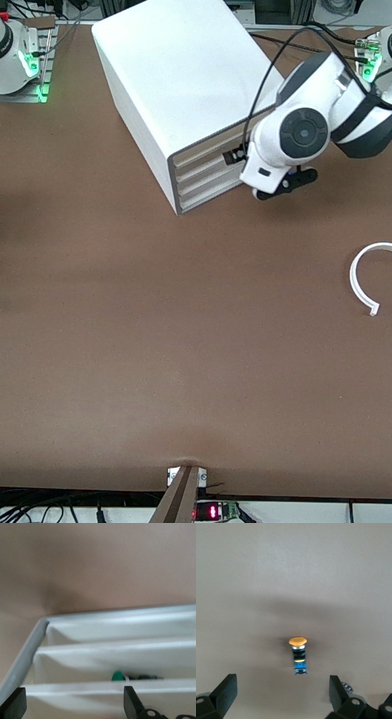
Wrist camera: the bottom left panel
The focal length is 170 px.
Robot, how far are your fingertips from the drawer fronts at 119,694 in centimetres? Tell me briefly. Around 4.5 cm to the drawer fronts at 119,694.
